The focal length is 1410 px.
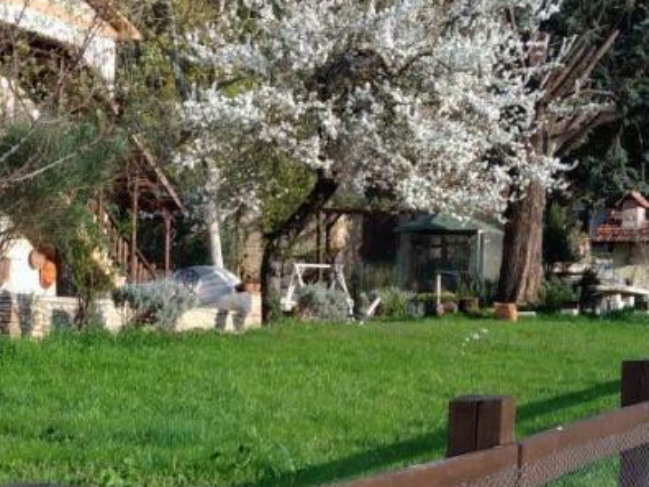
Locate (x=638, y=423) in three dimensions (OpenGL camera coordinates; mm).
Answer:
(951, -548, -4288)

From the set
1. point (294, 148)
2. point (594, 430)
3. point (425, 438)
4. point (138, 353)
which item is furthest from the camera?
point (294, 148)

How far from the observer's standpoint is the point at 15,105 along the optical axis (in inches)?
566

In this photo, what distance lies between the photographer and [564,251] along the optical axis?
38214mm

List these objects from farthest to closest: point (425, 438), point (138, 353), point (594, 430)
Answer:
1. point (138, 353)
2. point (425, 438)
3. point (594, 430)

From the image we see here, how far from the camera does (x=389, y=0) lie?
24379mm

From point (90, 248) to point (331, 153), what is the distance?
5789mm

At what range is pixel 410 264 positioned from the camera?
122 ft

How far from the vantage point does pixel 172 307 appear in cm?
1680

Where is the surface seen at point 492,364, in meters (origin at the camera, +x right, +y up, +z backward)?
(1.72, -1.25, -14.49)

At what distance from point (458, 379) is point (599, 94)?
18969 mm

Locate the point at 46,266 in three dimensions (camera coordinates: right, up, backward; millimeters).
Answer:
(-4029, -337, -20433)

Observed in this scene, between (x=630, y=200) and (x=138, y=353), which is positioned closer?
(x=138, y=353)

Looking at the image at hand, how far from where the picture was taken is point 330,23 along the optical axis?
23.2 meters

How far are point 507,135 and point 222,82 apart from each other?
516 centimetres

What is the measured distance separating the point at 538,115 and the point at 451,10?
4.09 metres

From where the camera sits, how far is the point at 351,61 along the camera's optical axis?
2286cm

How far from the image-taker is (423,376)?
515 inches

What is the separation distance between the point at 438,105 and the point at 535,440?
1963 centimetres

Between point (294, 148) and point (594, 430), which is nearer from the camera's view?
point (594, 430)

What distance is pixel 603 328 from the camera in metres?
21.6

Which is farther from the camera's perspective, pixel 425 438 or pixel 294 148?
pixel 294 148

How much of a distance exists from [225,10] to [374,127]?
18.2 ft
